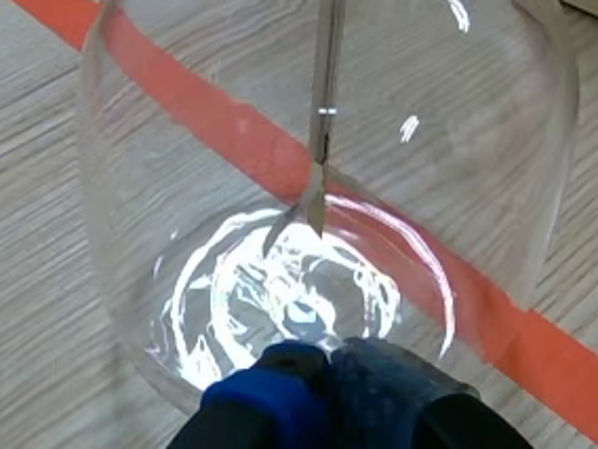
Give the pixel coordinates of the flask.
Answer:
[323, 140]

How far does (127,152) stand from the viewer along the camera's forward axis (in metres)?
0.143

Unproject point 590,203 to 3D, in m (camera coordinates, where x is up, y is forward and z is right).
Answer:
(0.005, 0.227, 0.078)

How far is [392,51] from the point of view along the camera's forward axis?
0.127 metres

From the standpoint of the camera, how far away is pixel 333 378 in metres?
0.122

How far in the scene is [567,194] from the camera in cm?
23.0

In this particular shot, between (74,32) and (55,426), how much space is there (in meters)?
0.147

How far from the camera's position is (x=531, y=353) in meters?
0.193

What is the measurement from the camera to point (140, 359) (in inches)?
7.25

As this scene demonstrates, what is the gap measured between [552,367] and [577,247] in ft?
0.130

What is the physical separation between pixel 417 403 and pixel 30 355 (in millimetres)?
118

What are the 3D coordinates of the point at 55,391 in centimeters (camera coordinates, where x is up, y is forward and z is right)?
(-3.8, 18.3, -5.5)

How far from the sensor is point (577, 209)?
226 millimetres

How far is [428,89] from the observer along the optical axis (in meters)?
0.131
